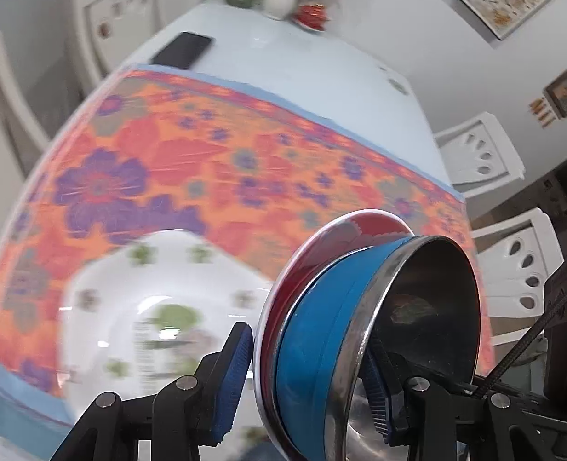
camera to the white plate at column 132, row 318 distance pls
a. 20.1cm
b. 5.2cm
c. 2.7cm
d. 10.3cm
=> a
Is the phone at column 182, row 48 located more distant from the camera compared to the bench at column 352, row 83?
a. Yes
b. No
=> b
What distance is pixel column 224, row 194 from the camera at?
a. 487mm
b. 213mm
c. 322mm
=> c
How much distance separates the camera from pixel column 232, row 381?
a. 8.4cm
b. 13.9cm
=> a
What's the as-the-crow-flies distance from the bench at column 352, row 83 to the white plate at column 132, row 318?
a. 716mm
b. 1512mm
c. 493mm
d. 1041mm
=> a
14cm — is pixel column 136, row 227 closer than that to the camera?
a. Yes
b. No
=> b
